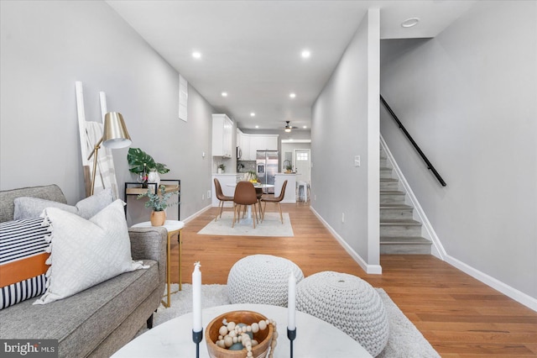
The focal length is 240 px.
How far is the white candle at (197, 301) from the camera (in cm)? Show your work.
Edge pixels: (196, 262), (197, 332)
True span ~ 16.8 cm
Span in pixels = sqrt((197 - 196)**2 + (332 - 262)**2) = 70 px
Depth = focal length * true span / span in pixels = 240 * 16.8 / 70 = 57.6 cm
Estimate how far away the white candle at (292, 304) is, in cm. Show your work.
Edge pixels: (292, 272), (291, 330)
True span ~ 15.3 cm
Span in pixels = sqrt((292 - 291)**2 + (330 - 272)**2) = 58 px
Depth = focal length * true span / span in pixels = 240 * 15.3 / 58 = 63.3 cm
